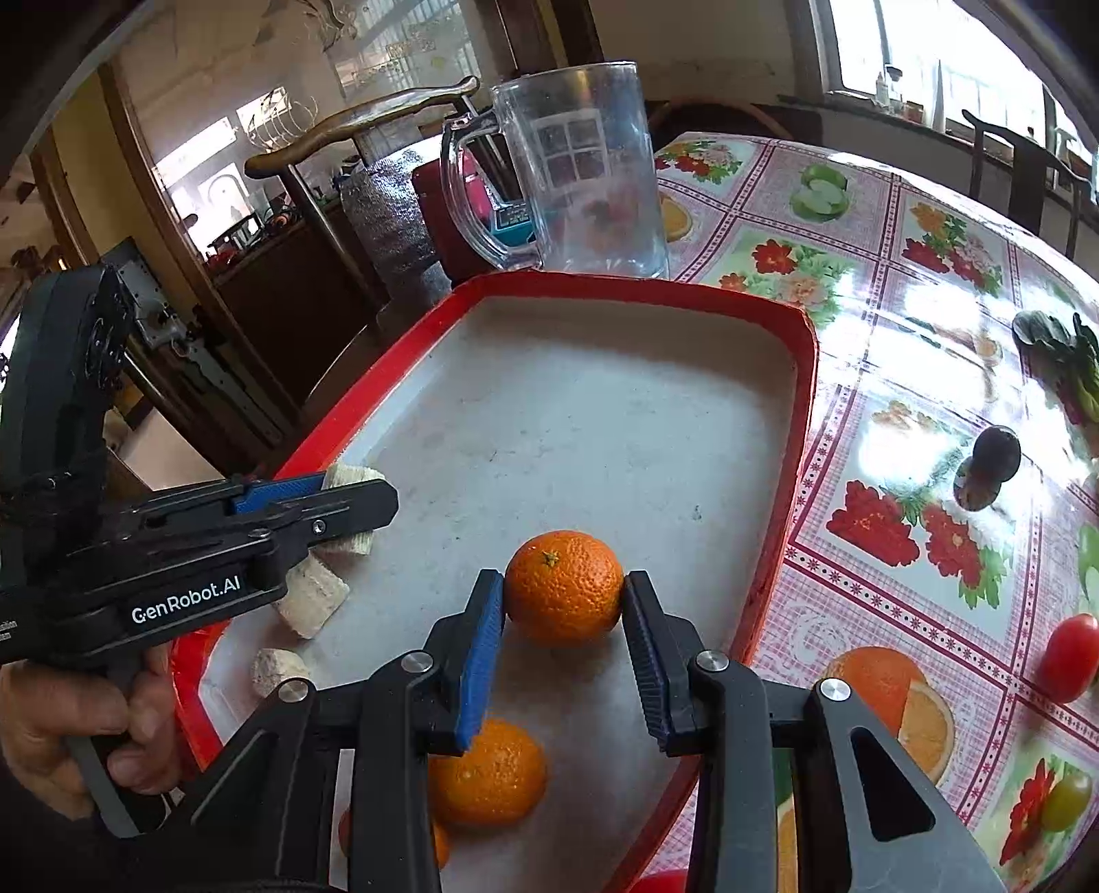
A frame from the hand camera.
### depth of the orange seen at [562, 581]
Approximately 110 millimetres.

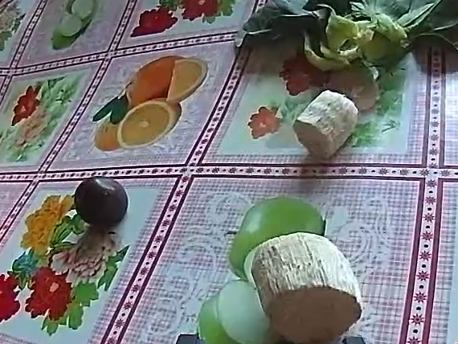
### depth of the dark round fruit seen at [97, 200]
Approximately 241 millimetres.

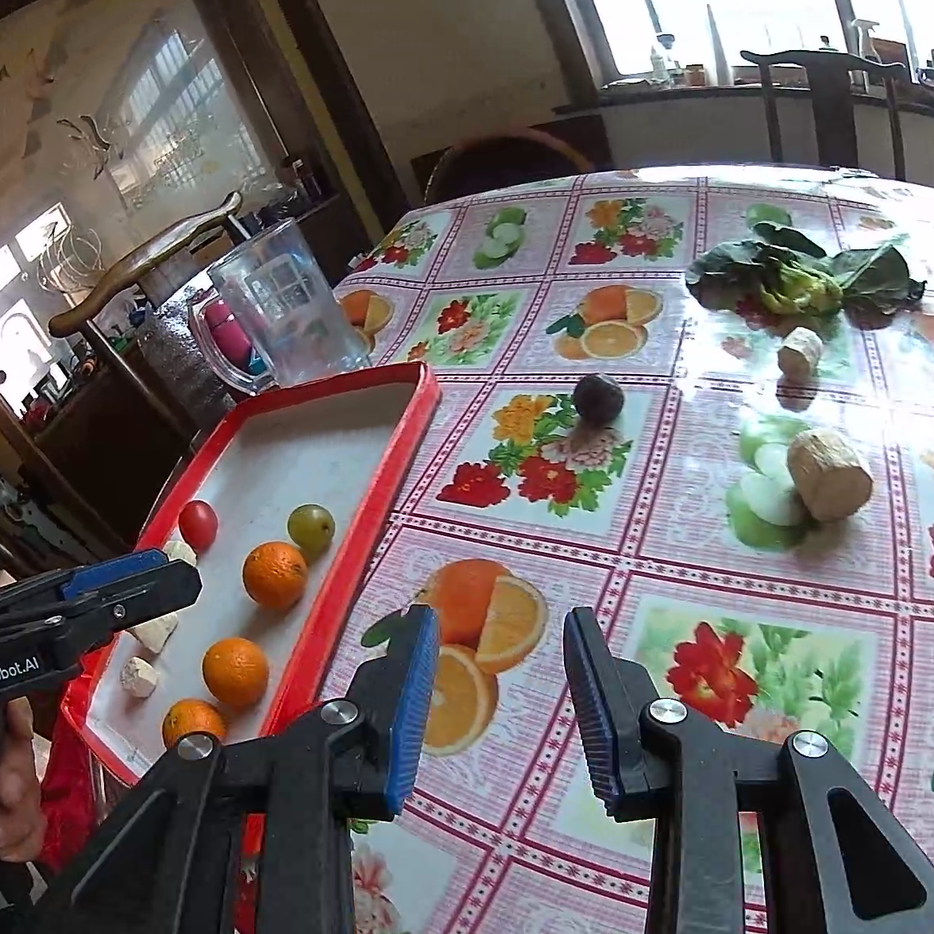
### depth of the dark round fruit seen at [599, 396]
Approximately 251 millimetres.

